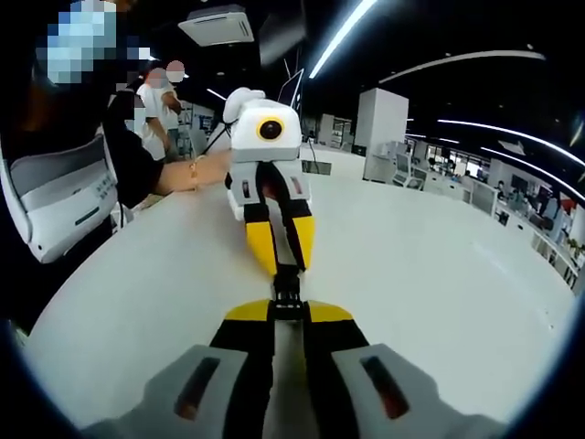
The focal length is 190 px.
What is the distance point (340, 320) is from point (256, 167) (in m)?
0.165

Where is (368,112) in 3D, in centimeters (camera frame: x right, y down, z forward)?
(168.2, -229.8, 354.6)

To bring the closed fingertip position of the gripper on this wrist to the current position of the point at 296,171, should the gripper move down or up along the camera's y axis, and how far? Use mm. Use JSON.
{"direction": "up", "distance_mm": 102}

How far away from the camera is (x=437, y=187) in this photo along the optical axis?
201.0 centimetres

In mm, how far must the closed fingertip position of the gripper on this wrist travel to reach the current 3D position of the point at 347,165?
1949

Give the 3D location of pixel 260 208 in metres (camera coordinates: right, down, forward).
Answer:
(-0.033, -0.005, 0.179)

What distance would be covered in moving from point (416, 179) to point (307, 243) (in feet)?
9.822

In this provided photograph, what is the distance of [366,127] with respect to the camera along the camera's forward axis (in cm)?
366.0

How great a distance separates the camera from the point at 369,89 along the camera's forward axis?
3.472 m

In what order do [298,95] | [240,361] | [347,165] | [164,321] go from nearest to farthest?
[240,361] → [164,321] → [298,95] → [347,165]

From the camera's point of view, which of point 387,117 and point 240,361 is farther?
point 387,117

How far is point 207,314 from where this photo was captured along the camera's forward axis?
0.130 meters

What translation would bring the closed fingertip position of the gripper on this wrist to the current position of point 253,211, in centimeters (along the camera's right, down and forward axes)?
(-5.0, -5.8, 4.9)

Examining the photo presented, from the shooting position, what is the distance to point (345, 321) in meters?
0.086

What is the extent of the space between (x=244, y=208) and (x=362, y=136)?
173.53 inches

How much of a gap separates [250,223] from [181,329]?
116mm

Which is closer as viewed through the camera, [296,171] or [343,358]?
[343,358]

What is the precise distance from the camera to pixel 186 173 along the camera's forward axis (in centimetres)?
32.1

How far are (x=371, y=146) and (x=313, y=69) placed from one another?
211.1 cm

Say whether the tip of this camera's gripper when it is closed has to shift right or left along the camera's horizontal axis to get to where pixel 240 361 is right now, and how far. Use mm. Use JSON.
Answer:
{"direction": "left", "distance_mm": 32}

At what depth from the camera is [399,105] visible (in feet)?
10.705

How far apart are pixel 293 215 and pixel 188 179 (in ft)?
0.848

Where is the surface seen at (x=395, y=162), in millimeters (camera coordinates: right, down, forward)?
(1849, -945, 2989)

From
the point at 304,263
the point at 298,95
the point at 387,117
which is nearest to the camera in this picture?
the point at 304,263

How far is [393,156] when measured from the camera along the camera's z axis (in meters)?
3.062

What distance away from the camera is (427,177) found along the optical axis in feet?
7.319
